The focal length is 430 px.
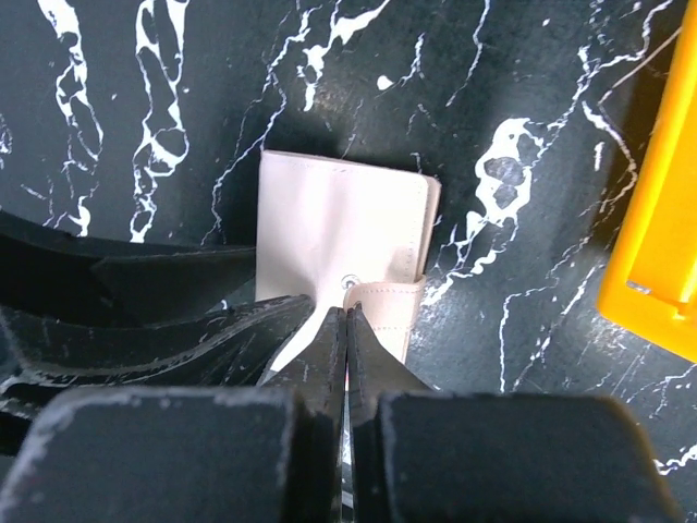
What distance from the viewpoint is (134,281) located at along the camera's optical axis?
0.546 feet

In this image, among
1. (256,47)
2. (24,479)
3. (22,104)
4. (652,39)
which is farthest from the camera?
(22,104)

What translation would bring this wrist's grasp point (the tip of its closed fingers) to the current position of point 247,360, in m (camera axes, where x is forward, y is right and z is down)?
(0.019, -0.040, 0.018)

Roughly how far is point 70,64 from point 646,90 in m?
0.253

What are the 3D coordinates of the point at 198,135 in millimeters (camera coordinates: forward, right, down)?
(201, -73, -62)

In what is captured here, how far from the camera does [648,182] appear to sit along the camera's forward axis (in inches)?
5.53

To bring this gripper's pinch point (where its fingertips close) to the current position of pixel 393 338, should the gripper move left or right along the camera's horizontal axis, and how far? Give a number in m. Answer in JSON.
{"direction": "right", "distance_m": 0.019}

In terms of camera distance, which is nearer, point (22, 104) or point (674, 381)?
point (674, 381)

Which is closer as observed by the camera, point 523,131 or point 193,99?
point 523,131

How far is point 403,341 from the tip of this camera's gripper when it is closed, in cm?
4.5

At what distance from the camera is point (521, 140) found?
17.2cm

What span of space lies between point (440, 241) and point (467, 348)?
0.182ft

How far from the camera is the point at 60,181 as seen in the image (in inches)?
8.92

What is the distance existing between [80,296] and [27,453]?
14.3cm

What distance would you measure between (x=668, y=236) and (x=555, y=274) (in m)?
0.053

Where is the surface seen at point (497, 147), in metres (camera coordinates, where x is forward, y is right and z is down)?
(0.175, 0.059, -0.049)

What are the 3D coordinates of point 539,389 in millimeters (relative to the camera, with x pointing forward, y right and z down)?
(206, 91, 60)

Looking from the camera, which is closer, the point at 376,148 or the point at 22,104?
the point at 376,148

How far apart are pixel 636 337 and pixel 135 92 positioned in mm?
257

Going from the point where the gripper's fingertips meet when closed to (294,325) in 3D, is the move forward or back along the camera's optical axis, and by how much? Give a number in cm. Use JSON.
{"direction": "forward", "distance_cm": 3.8}

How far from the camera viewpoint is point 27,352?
0.091m

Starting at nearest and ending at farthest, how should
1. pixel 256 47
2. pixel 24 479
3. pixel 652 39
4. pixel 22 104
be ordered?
pixel 24 479
pixel 652 39
pixel 256 47
pixel 22 104

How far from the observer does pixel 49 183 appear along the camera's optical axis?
22.8 centimetres

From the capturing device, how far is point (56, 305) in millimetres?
150

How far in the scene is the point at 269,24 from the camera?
0.586ft

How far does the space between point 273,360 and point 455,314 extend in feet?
0.285

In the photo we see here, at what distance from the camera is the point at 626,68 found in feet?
0.514
